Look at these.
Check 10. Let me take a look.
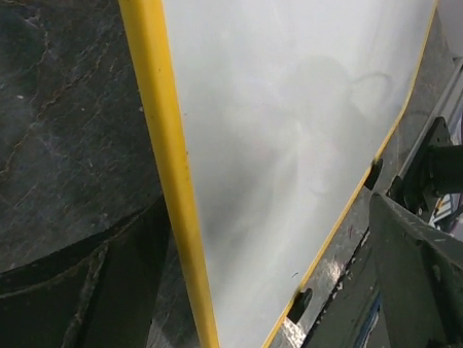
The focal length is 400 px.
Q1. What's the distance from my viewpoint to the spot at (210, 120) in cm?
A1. 10.4

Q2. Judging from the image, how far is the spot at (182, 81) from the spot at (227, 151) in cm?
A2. 3.5

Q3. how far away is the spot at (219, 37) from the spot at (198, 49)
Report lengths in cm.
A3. 0.9

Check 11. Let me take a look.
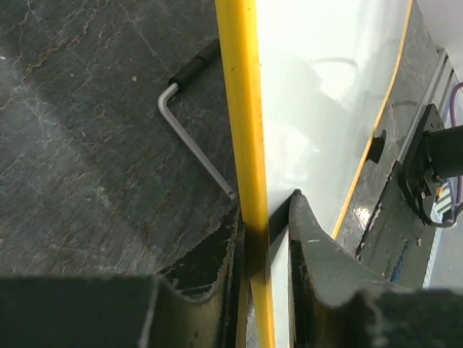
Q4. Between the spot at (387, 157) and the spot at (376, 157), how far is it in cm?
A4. 8.0

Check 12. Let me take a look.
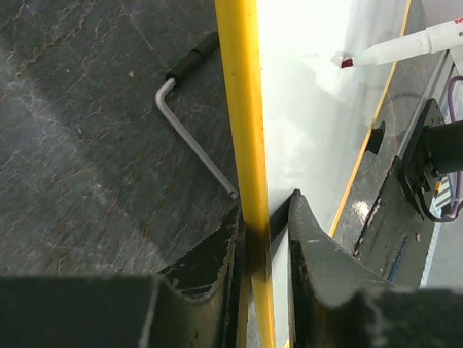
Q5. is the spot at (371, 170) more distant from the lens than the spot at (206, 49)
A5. yes

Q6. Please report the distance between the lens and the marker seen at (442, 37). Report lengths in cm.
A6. 14.1

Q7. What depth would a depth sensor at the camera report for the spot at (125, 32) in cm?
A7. 21.9

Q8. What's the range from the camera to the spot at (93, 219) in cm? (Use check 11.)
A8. 19.8

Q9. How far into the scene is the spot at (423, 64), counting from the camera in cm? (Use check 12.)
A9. 57.2

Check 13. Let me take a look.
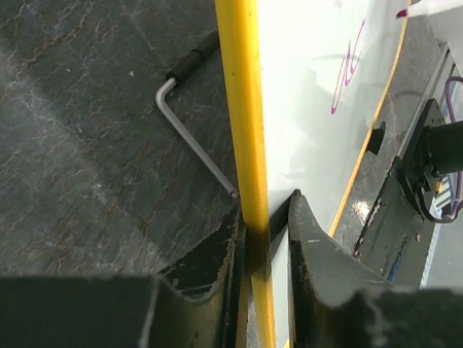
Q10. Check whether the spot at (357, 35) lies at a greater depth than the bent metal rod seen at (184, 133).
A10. no

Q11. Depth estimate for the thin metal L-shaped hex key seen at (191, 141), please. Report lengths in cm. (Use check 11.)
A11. 24.6

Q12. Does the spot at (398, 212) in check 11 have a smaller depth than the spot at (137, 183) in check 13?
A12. no

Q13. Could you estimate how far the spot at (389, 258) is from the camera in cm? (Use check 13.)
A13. 39.0

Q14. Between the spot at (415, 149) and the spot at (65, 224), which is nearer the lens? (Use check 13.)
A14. spot at (65, 224)

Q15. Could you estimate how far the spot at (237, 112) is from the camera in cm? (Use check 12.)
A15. 8.4

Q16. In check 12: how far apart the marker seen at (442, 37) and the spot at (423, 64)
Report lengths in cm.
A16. 49.2

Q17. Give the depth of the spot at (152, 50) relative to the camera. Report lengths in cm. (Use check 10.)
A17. 7.7

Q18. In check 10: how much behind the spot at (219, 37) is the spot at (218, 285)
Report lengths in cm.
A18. 5.5

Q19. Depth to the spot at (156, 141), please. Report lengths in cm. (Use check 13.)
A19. 22.3

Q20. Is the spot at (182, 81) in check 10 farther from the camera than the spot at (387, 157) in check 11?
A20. no

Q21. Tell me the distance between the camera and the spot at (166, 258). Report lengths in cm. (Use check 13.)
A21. 21.7

